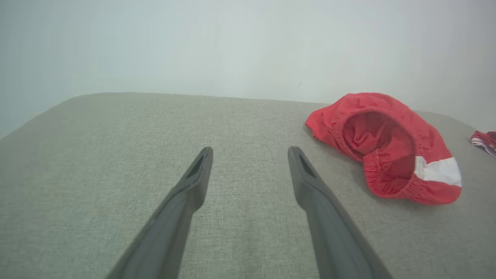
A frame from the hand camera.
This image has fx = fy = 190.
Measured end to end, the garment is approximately seven inches.
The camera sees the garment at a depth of nine inches.
